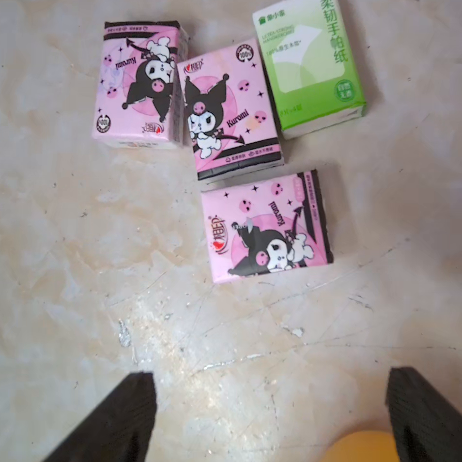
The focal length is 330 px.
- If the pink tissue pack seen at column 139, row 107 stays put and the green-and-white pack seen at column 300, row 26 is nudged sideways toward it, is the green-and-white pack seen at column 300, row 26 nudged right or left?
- left
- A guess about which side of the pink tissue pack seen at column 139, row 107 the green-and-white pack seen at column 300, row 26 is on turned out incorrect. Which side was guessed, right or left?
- left
